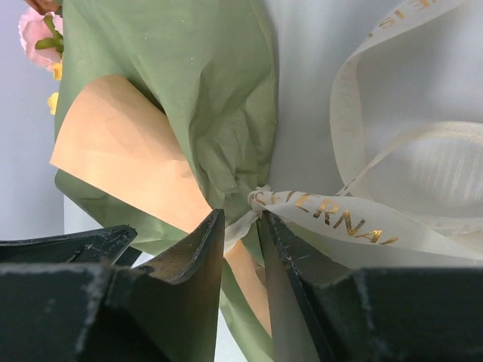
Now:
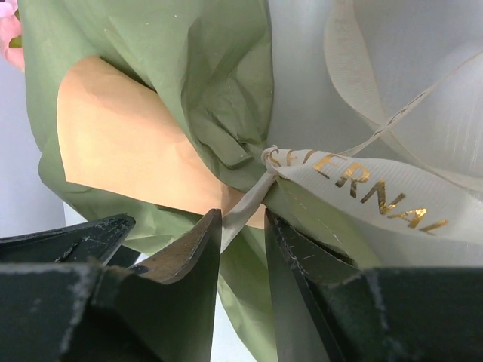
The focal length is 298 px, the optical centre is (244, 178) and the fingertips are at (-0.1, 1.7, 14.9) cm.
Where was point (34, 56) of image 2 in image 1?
[69, 71]
